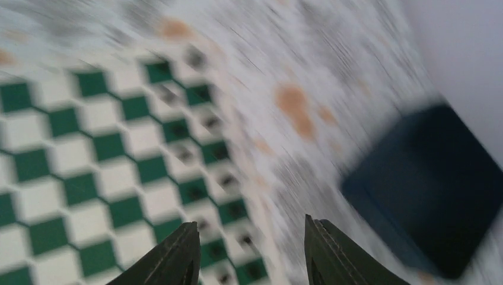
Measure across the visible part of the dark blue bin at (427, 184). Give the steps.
Actual size ≈ 19.0 cm
Edges: (382, 239), (484, 150)
Size in the image = sqrt((484 - 382)^2 + (239 - 150)^2) = 135 px
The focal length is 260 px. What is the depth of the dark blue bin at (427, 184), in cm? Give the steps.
Depth = focal length * actual size / size in the image = 260 * 19.0 / 135 = 36.6 cm
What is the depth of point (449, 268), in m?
0.330
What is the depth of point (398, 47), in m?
0.416
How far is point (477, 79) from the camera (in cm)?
37.0
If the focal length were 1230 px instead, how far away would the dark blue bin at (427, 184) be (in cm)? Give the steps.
Depth = focal length * actual size / size in the image = 1230 * 19.0 / 135 = 173.1 cm
